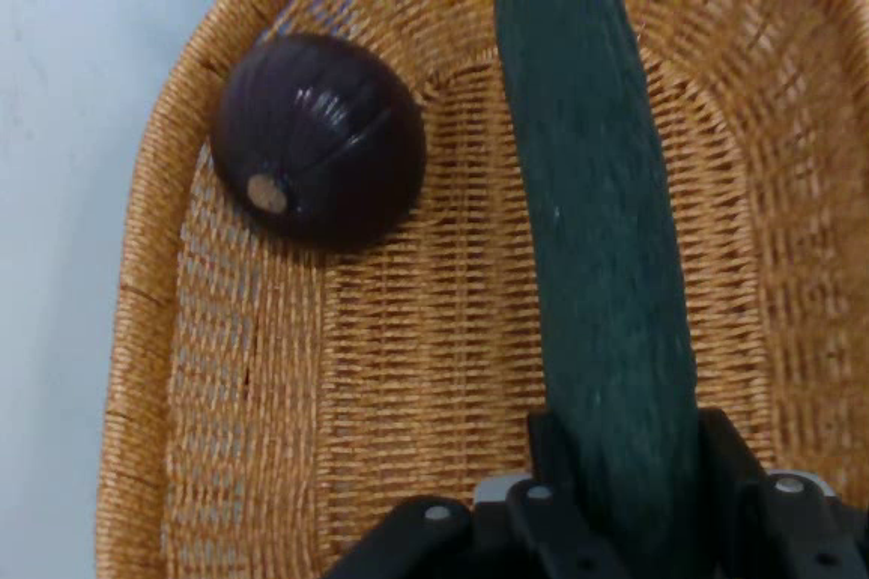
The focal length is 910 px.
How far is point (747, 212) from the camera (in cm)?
31.1
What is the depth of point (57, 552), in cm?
34.0
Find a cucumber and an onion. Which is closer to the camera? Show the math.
Cucumber: at (600, 284), depth ≈ 17.5 cm
Onion: at (316, 140), depth ≈ 28.5 cm
Comparison: 17.5 < 28.5
Closer: cucumber
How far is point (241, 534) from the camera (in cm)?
30.3
